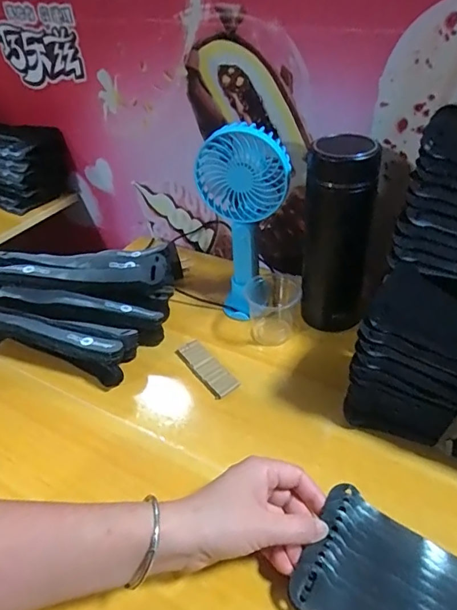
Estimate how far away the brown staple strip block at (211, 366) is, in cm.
49.1
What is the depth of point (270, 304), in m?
0.501
